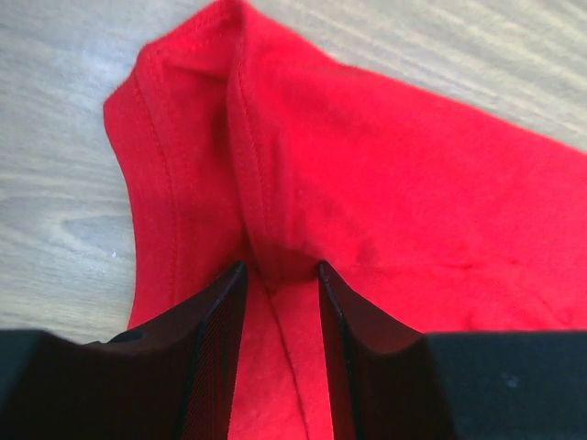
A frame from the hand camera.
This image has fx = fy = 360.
### Distance the end effector must still advance to draw level with the bright red t-shirt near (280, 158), in millimeters? A rough figure will do. Digits only.
26

